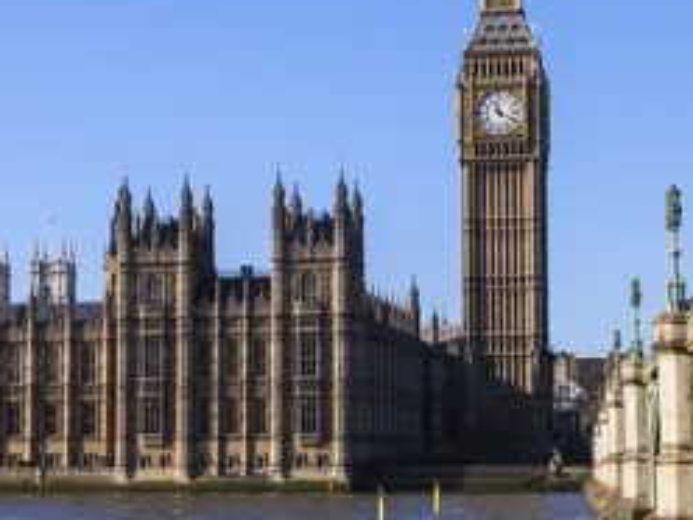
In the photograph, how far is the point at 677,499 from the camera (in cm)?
4600

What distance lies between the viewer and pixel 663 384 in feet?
150

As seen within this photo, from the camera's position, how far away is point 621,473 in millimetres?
74225

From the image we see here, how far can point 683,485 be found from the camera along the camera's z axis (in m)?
45.8

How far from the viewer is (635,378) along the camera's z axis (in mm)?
64169

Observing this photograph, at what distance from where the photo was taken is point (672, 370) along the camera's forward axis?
44.7 m

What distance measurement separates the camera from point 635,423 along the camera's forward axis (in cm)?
6763
